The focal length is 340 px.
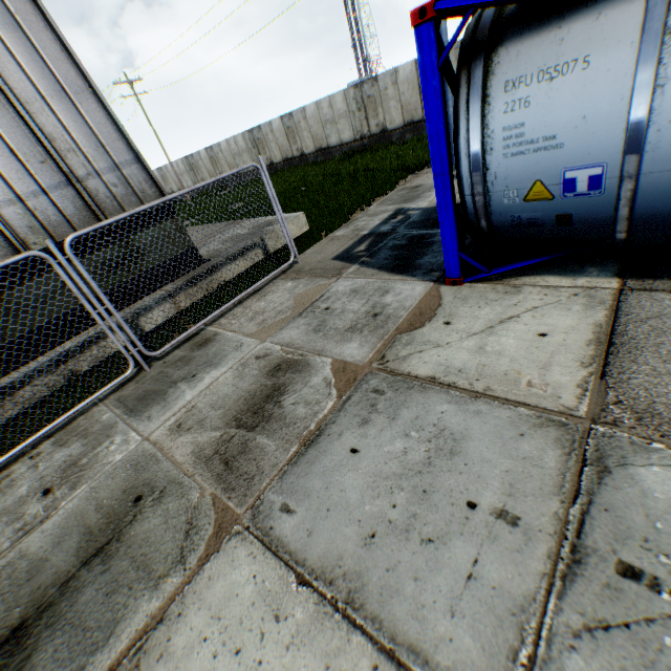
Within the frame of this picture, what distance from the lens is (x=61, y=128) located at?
6367 mm

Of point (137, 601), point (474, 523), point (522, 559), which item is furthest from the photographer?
point (137, 601)

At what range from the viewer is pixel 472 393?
122 inches

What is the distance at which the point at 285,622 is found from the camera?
208cm

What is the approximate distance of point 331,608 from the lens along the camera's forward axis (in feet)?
6.77

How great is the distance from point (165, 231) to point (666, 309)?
28.1 ft

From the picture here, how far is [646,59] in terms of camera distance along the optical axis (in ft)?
8.66

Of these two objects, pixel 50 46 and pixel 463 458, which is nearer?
pixel 463 458

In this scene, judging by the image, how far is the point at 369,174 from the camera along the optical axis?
13.6m

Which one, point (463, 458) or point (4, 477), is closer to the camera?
point (463, 458)

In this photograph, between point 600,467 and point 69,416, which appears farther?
point 69,416

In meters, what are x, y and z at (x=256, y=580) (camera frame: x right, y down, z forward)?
(-0.55, 1.70, 2.33)

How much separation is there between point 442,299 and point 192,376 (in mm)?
3707

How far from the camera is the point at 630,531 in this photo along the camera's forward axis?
6.37ft

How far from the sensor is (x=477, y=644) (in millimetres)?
1748

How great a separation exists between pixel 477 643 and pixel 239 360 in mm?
3956

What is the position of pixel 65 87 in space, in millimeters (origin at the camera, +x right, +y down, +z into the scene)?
(-5180, -4758, 6438)

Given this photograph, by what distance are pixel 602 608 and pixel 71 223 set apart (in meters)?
8.69

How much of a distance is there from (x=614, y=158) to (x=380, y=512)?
12.1ft

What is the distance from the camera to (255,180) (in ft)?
88.6

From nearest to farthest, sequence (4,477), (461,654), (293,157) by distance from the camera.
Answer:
(461,654)
(4,477)
(293,157)

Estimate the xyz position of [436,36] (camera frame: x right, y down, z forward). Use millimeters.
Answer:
(997, -2948, 3305)

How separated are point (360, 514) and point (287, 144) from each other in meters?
28.6
